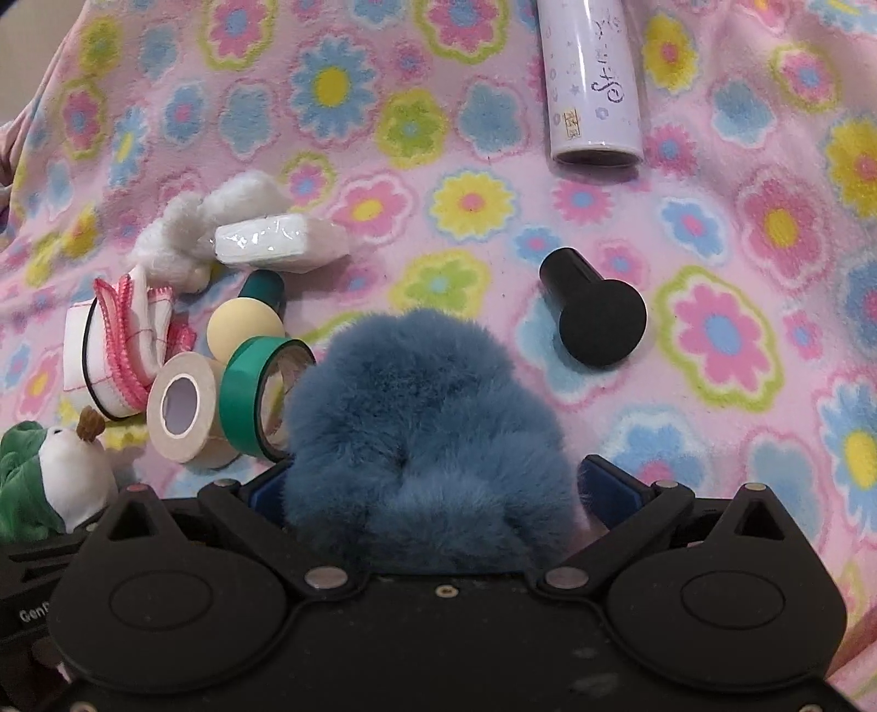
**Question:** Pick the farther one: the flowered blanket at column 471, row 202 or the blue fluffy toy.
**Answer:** The flowered blanket.

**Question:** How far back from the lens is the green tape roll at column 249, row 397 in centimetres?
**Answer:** 12.8 centimetres.

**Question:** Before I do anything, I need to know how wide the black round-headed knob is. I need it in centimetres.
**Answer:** 3.2 centimetres.

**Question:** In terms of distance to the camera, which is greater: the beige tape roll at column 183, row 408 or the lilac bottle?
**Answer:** The lilac bottle.

